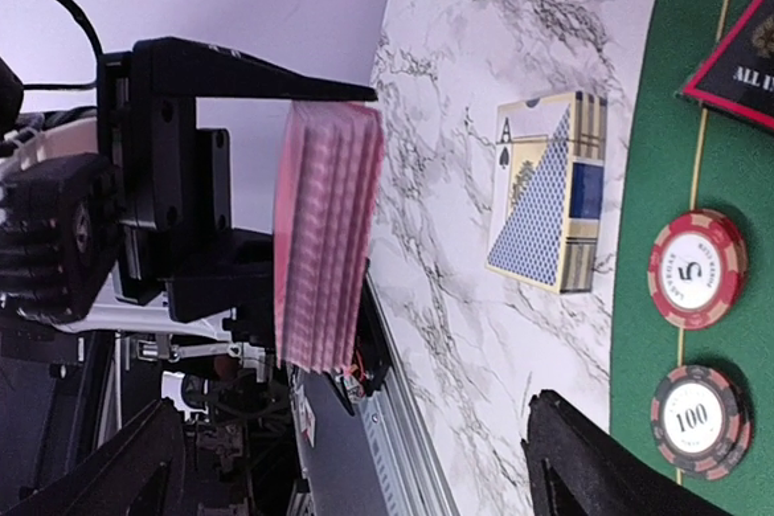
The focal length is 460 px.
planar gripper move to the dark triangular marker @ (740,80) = Right by 125 mm, up by 74 mm
